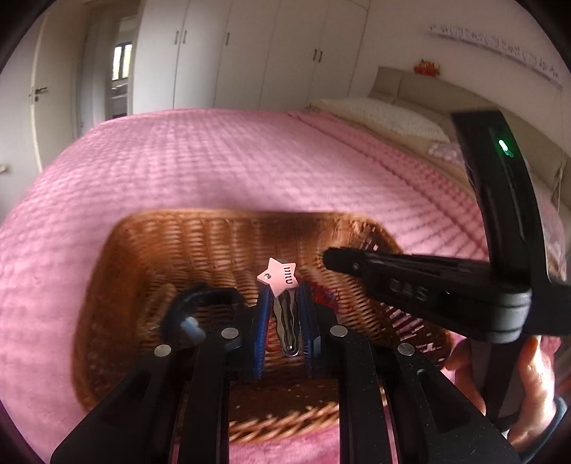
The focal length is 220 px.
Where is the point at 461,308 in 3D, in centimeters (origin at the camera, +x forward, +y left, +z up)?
(6.0, -6.7, -2.8)

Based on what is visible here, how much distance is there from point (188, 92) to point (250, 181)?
163.5 cm

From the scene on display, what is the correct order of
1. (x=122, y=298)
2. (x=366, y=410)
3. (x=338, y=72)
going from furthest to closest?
(x=338, y=72) → (x=122, y=298) → (x=366, y=410)

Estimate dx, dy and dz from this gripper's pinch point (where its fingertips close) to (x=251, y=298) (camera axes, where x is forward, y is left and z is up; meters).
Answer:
(0.069, 0.031, -0.023)

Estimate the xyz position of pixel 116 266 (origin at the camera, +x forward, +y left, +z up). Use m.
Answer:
(0.144, 0.143, -0.026)

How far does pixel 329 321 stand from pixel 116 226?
7.67 inches

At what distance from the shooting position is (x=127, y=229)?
6.57 inches

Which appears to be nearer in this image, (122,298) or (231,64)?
(122,298)

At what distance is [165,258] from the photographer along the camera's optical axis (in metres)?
0.20

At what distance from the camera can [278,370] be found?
15.1 centimetres

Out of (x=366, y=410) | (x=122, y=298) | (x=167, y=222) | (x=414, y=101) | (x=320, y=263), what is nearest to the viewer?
(x=366, y=410)

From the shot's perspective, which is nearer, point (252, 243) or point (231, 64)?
point (252, 243)

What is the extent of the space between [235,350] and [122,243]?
0.16 metres

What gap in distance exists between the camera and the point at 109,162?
0.37 metres

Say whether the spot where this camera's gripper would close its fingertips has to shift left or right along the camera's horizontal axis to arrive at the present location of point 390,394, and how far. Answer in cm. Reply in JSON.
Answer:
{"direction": "right", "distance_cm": 3.7}

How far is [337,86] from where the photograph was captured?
1860 mm

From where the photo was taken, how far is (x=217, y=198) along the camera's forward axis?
0.33m

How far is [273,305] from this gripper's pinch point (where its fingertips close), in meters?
0.02

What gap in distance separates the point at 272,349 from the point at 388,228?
304 millimetres

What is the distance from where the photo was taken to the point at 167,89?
1.28 metres

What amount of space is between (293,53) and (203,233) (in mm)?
2094

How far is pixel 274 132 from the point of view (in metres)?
0.73

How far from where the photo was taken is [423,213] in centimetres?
47.3

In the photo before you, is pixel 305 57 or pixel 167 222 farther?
pixel 305 57

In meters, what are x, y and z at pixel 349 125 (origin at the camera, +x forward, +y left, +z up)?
(1.047, -0.344, 0.603)

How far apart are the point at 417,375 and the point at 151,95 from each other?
2016mm

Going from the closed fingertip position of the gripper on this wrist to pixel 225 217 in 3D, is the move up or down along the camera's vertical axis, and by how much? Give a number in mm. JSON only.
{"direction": "up", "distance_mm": 53}
